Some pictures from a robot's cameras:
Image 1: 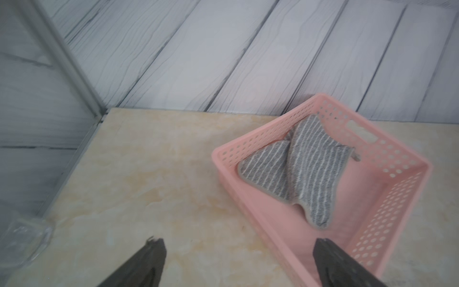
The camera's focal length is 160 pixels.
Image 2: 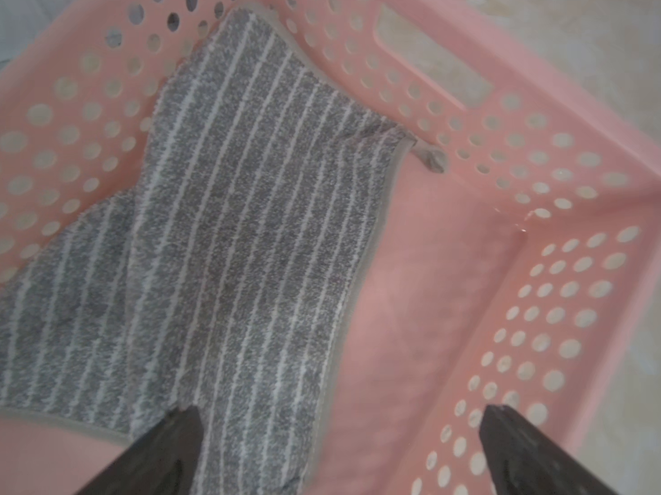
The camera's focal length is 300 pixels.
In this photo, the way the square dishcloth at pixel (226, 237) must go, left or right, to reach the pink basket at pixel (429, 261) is right.
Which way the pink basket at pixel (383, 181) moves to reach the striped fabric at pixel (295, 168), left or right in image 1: left.
